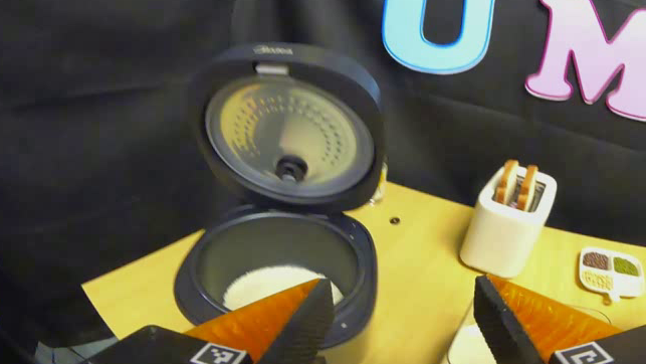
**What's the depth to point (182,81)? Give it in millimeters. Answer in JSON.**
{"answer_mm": 870}

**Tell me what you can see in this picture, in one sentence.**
An open dark rice cooker with white contents sits on a light wooden table beside a white toaster holding bread and a small divided dish, with a black cloth and large letters behind and my gripper fingers in front.

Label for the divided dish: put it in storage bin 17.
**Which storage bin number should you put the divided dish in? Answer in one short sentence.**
The divided dish should go in storage bin 17.

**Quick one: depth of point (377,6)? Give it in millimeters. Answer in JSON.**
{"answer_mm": 726}

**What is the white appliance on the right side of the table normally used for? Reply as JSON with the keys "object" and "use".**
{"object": "toaster", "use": "toasting slices of bread"}

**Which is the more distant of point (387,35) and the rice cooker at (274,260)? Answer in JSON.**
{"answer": "point (387,35)"}

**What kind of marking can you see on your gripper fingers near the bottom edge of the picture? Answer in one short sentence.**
They carry square black-and-white markers.

